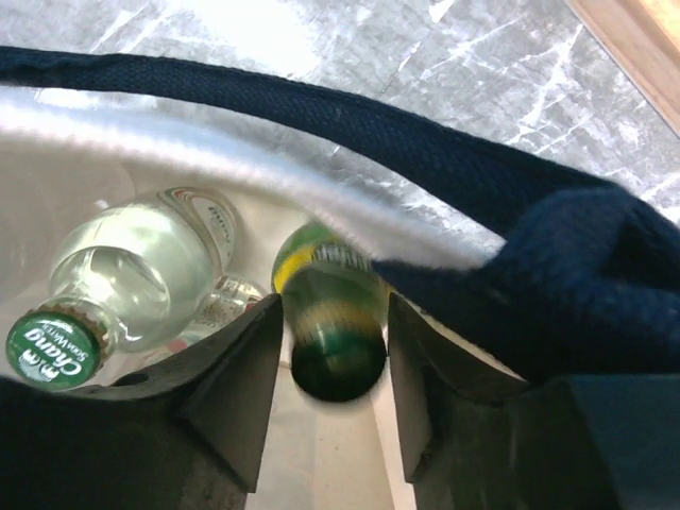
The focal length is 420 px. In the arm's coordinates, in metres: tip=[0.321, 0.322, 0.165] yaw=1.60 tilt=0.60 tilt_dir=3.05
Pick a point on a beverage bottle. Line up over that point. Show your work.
Beverage bottle: pixel (135, 271)
Spot straight below the gripper: (333, 304)
Error right in the picture ≈ -0.077 m
Error up in the picture ≈ 0.007 m
Picture right, in the arm's axes = (cos(yaw), sin(yaw)) = (cos(1.60), sin(1.60)) = (-0.029, 1.000)
Picture up, in the arm's axes = (-sin(yaw), cos(yaw)) = (-1.000, -0.029)
Move = error right × picture right + error up × picture up = -0.077 × (-0.029, 1.000) + 0.007 × (-1.000, -0.029) = (-0.005, -0.077) m
Goal = tip + move = (0.321, 0.322) + (-0.005, -0.077) = (0.316, 0.245) m
Length of the move = √((-0.005)² + (-0.077)²) = 0.077 m
Lined up to begin with (within 0.02 m)? 0.077 ≥ 0.02, so no
